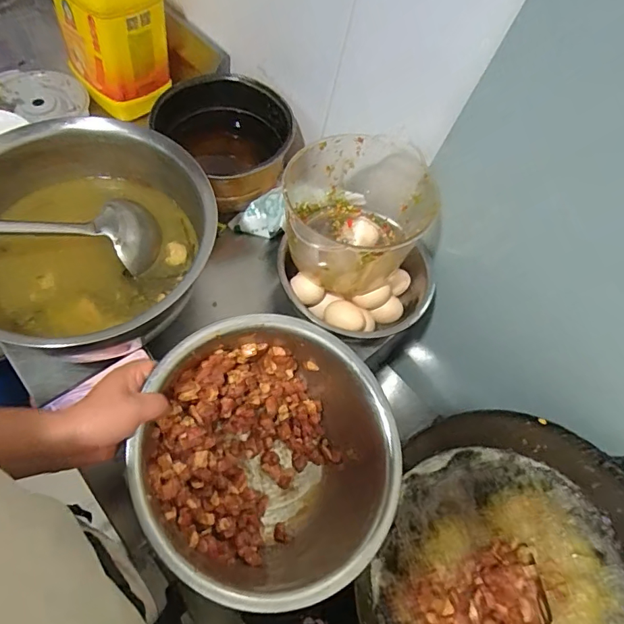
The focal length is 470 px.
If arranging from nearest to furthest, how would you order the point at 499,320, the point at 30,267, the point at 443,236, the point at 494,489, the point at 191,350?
the point at 191,350
the point at 30,267
the point at 494,489
the point at 443,236
the point at 499,320

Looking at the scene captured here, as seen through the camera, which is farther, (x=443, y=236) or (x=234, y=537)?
(x=443, y=236)

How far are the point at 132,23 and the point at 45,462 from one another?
0.669m

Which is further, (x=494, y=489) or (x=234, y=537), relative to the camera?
(x=494, y=489)

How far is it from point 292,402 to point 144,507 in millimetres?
220

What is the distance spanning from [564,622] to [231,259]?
1.970 ft

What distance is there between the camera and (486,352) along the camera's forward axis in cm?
75.6

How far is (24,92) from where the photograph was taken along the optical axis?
0.779m

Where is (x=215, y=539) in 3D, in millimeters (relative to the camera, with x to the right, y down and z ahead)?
(-106, 240, 489)

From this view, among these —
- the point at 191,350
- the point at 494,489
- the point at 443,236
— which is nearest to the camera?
the point at 191,350

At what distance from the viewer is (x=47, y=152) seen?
0.565 meters

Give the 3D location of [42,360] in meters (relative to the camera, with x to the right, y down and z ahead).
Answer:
(-0.339, 0.061, 0.546)

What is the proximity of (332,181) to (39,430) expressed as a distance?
455 millimetres

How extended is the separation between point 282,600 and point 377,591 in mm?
131

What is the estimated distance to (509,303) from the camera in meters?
0.726

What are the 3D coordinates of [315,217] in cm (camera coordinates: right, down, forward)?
(-0.1, -13.3, 65.9)

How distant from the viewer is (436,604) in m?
0.517

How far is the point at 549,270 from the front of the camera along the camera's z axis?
697 mm

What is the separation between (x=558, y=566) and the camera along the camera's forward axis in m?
0.564

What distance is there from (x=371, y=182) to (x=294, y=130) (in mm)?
138

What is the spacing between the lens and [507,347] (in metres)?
0.746

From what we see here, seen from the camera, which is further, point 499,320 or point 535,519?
point 499,320

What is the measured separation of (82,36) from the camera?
28.26 inches
